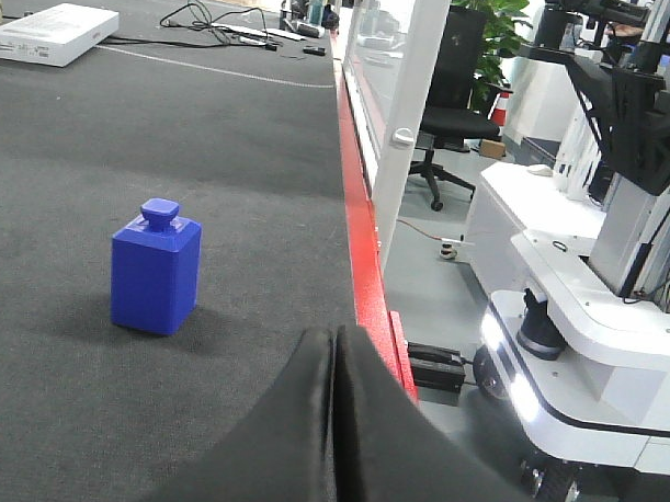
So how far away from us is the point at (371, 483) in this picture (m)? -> approx. 0.067 meters
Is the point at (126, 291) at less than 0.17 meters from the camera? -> no
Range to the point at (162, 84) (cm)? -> approx. 106.0 centimeters
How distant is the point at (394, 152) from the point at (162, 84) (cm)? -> approx. 60.3 centimeters
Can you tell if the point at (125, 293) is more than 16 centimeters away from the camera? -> yes
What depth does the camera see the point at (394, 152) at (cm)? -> approx. 66.8 centimeters
